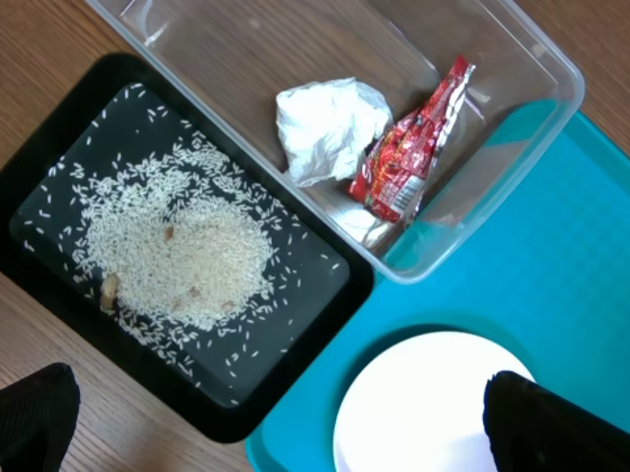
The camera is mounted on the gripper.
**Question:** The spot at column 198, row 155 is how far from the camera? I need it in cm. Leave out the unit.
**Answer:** 35

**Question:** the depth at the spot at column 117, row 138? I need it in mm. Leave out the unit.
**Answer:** 339

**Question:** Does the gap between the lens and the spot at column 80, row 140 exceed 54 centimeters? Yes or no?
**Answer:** No.

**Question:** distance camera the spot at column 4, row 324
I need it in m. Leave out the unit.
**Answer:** 0.33

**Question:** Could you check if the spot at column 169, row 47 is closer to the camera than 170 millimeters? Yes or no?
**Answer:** No.

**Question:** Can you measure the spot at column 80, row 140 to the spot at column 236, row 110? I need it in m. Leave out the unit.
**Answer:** 0.13

